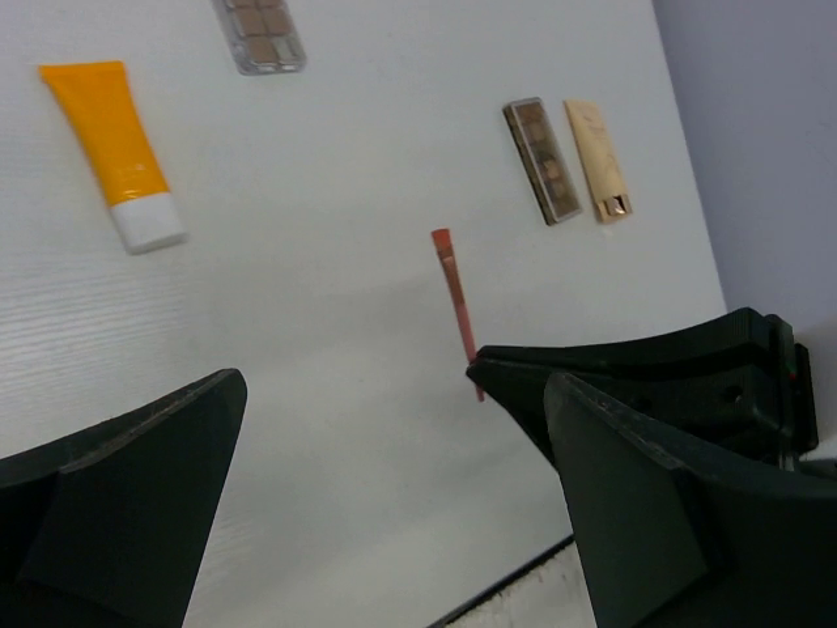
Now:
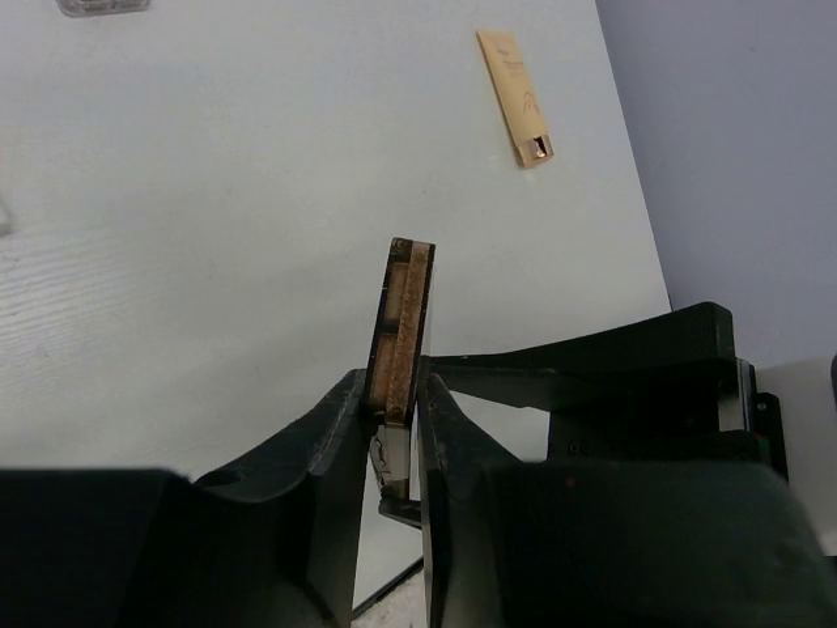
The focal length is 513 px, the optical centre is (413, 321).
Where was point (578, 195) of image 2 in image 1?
[652, 252]
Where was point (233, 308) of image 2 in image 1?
[346, 324]
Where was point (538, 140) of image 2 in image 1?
[617, 198]
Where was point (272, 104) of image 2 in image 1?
[390, 152]
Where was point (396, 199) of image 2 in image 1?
[489, 242]
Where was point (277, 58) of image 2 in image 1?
[397, 114]
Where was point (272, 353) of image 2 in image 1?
[375, 369]
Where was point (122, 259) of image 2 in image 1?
[262, 273]
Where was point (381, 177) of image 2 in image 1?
[476, 221]
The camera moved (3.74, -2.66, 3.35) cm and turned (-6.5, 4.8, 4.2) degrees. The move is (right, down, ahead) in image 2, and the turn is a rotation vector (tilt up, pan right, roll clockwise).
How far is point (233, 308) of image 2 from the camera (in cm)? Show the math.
Same point in image 1: (346, 324)
Lens distortion: small
Corrected for the turn = (346, 324) rotated by (6.5, -4.8, -4.2) degrees = (299, 272)
Parallax in x = 299 - 233 = 66 px
Pixels from centre = 299 - 413 = -114 px
Depth = (focal length * move right - pixels from centre * move ahead) / parallax = (513 * 3.74 - (-114) * 3.35) / 66 = (1918.62 - (-381.9)) / 66 = 2300.52 / 66 = 34.9 cm
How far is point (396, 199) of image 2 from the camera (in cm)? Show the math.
Same point in image 1: (489, 242)
Lens distortion: small
Corrected for the turn = (489, 242) rotated by (6.5, -4.8, -4.2) degrees = (439, 178)
Parallax in x = 439 - 396 = 43 px
Pixels from centre = 439 - 413 = 26 px
Depth = (focal length * move right - pixels from centre * move ahead) / parallax = (513 * 3.74 - 26 * 3.35) / 43 = (1918.62 - 87.1) / 43 = 1831.52 / 43 = 42.6 cm
